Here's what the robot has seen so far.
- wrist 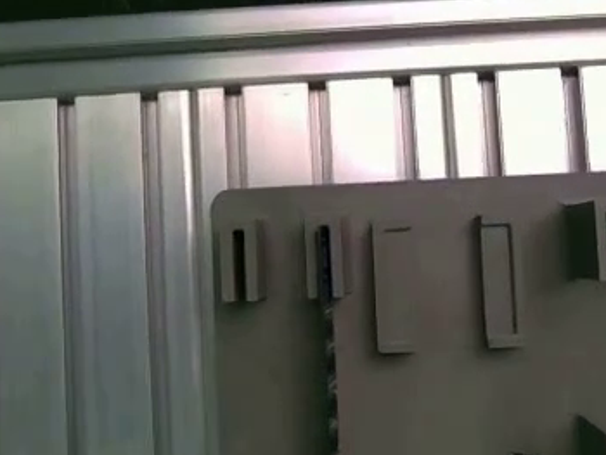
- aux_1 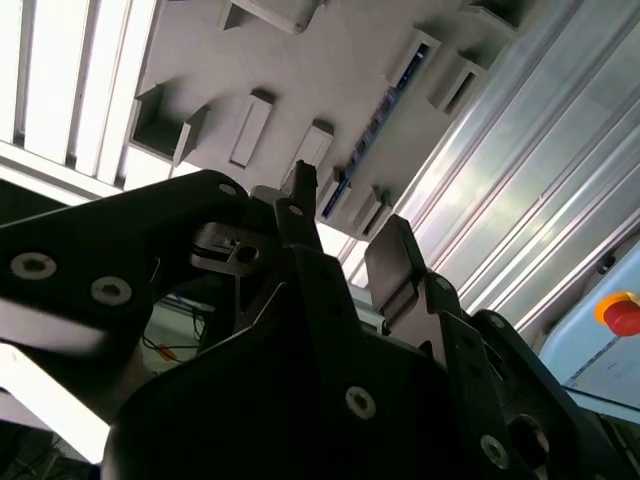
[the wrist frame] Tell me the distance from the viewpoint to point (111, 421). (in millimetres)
324 mm

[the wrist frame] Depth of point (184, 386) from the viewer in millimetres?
322 mm

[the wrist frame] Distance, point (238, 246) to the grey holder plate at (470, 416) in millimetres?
128 mm

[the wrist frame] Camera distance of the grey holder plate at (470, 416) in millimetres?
305 mm

